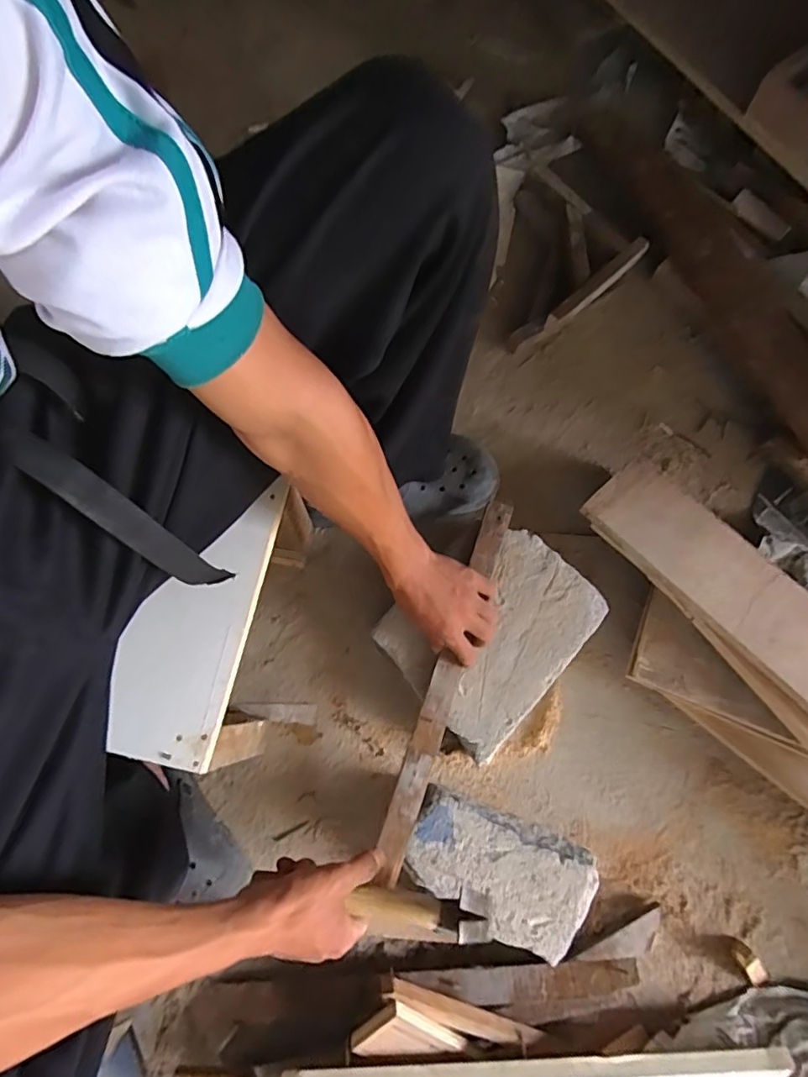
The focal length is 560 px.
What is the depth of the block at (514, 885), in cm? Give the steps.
Opposite edges: (409, 841), (588, 913)
Real span ~ 22.0 cm
Span in the image = sqrt((588 - 409)**2 + (913 - 841)**2) = 193 px
Distance from the camera = focal length * real span / span in the image = 560 * 22.0 / 193 = 63.8 cm
